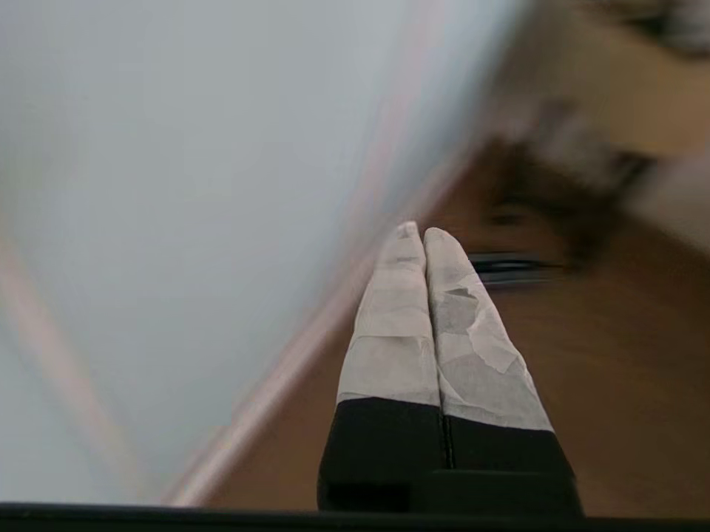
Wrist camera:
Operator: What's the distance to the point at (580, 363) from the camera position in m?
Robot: 1.22 m
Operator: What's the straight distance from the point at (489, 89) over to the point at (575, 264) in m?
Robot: 0.60 m
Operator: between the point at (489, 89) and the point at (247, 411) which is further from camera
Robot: The point at (489, 89)
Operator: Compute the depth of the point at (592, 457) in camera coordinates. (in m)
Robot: 1.08 m
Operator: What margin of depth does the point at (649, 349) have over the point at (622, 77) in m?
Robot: 0.32 m
